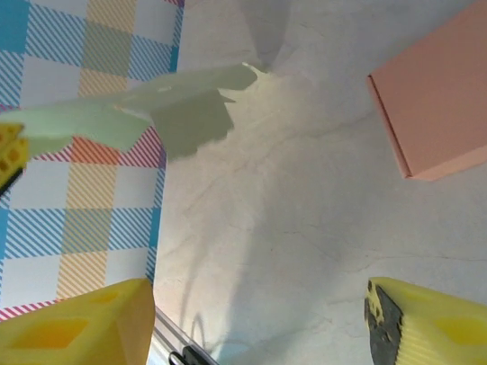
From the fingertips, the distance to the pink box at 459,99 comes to 24 cm.
